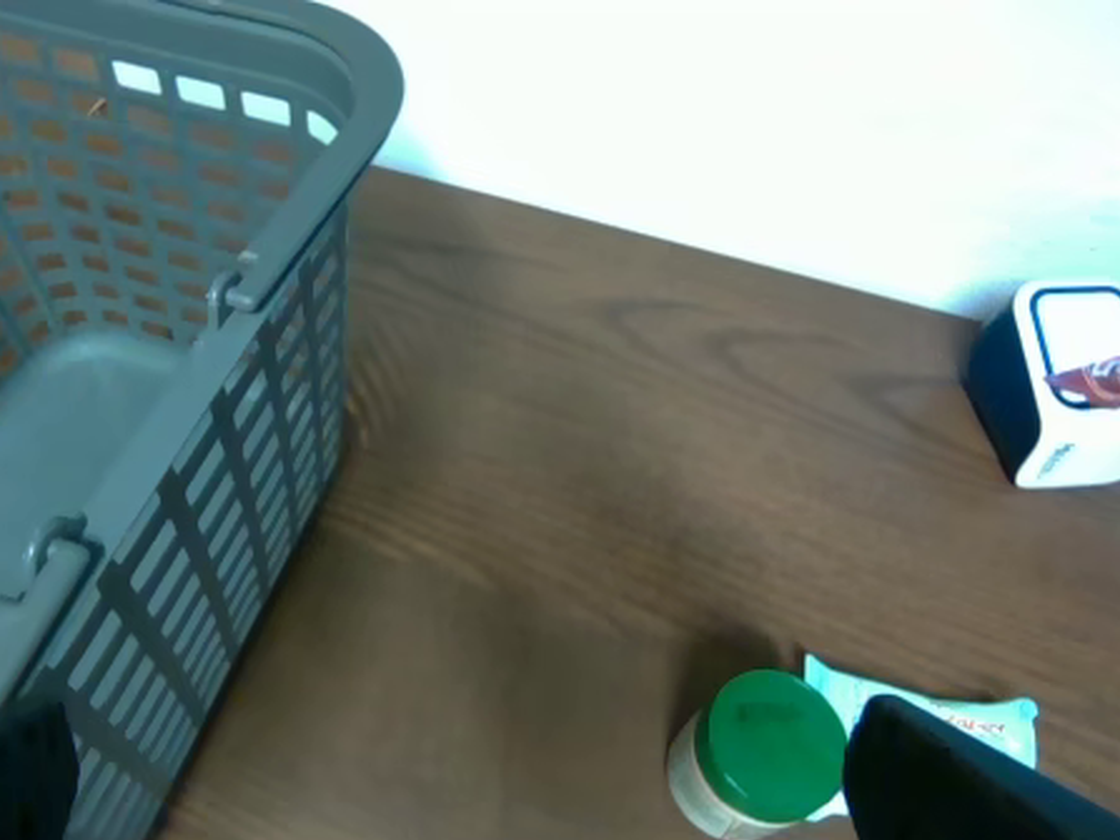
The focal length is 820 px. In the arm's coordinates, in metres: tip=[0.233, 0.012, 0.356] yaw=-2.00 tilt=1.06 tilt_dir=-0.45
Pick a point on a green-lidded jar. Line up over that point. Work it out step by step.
Green-lidded jar: at (757, 750)
Spot straight below the gripper: below the picture
Offset right in the picture ≈ 0.153 m
Offset up in the picture ≈ 0.073 m
Picture right, in the arm's axes = (cos(yaw), sin(yaw)) = (cos(-2.00), sin(-2.00)) = (-0.416, -0.909)
Picture up, in the arm's axes = (-sin(yaw), cos(yaw)) = (0.909, -0.416)
Move = offset right × picture right + offset up × picture up = 0.153 × (-0.416, -0.909) + 0.073 × (0.909, -0.416) = (0.003, -0.169) m
New position = tip + move = (0.233, 0.012) + (0.003, -0.169) = (0.236, -0.157) m
Distance to move = √(0.003² + (-0.169)²) = 0.169 m
Lined up before the move (within 0.02 m)? 0.169 ≥ 0.02, so no
